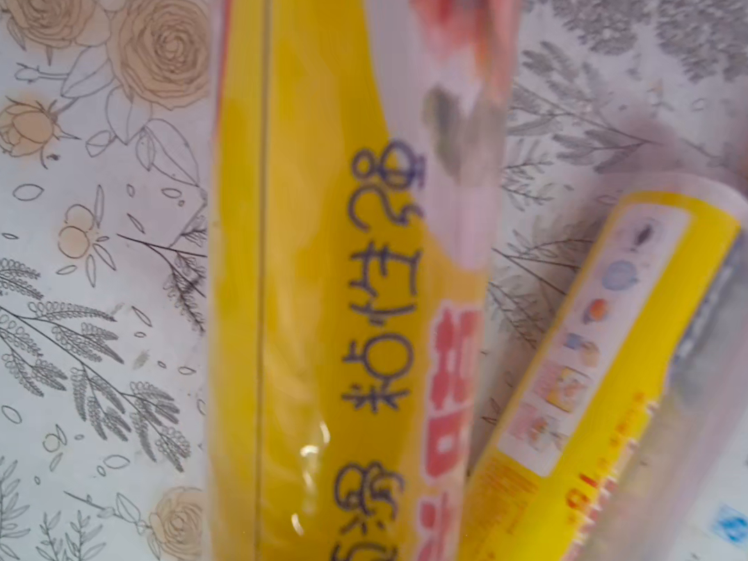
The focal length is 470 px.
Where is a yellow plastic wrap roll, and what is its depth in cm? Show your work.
Pixel: (324, 330)
Endpoints: (210, 303), (483, 323)
Size in the image = sqrt((483 - 210)^2 + (323 - 303)^2) = 274 px
Real size: about 3.4 cm
Depth = focal length * real size / size in the image = 470 * 3.4 / 274 = 5.8 cm
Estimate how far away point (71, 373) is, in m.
0.163
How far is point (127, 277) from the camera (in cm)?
16.2
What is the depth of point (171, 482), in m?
0.168
